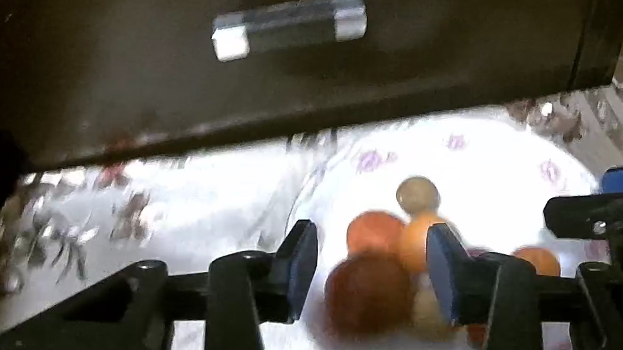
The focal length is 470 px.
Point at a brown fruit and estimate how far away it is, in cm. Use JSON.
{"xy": [369, 291], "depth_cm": 19.7}
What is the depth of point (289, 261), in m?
0.11
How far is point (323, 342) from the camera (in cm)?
19.5
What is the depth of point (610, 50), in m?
0.35
